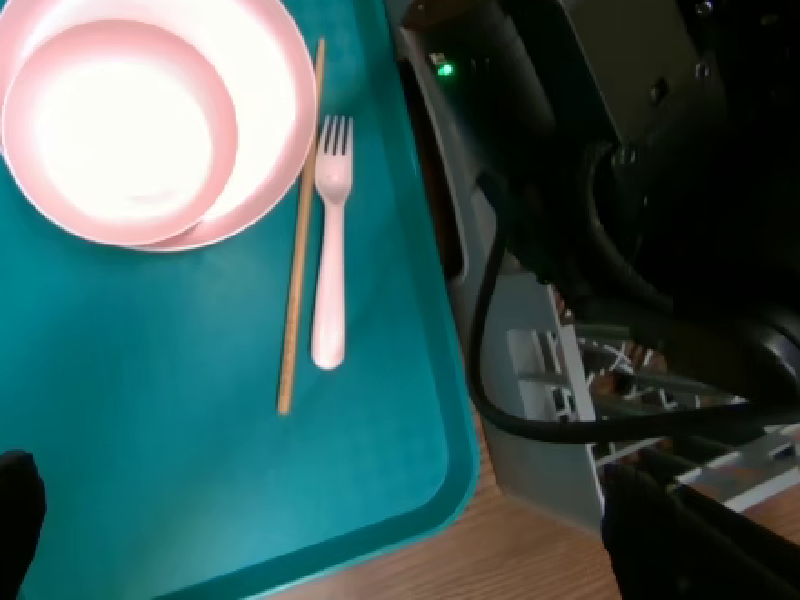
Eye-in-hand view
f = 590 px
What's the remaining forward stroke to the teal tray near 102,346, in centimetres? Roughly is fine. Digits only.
22
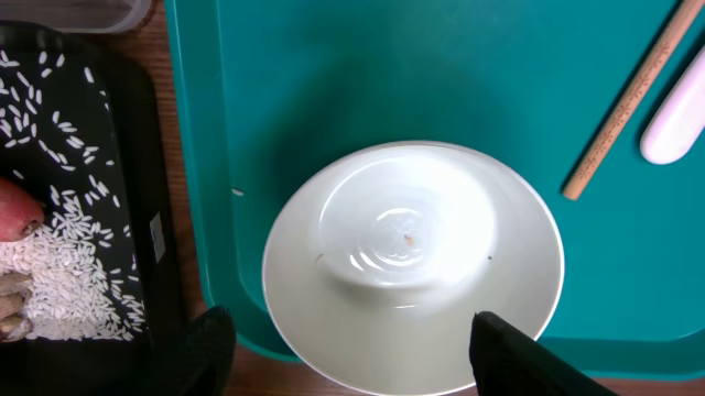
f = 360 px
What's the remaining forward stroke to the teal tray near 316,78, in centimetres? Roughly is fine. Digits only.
10
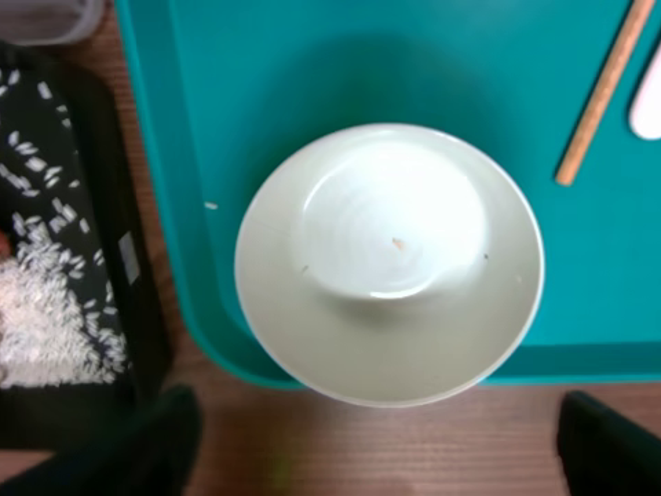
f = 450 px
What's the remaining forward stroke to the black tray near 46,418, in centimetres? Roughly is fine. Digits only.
11
